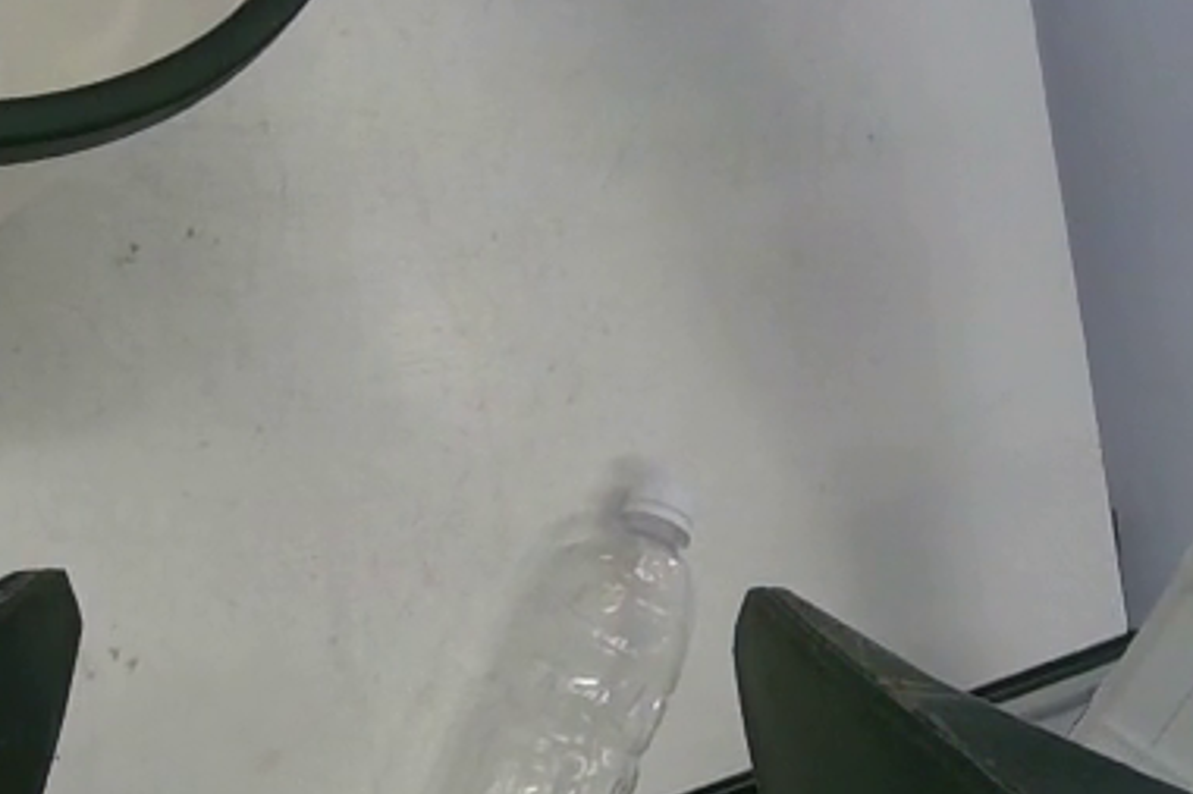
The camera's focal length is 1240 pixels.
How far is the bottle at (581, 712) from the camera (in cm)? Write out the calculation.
Actual span: about 7.2 cm
Endpoints: (492, 678), (650, 739)
Span in pixels = sqrt((650 - 492)^2 + (739 - 678)^2) = 169 px
Depth = focal length * actual span / span in pixels = 1240 * 7.2 / 169 = 52.8 cm
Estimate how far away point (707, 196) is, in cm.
62.5
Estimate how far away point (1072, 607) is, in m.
0.767
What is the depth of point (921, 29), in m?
0.735
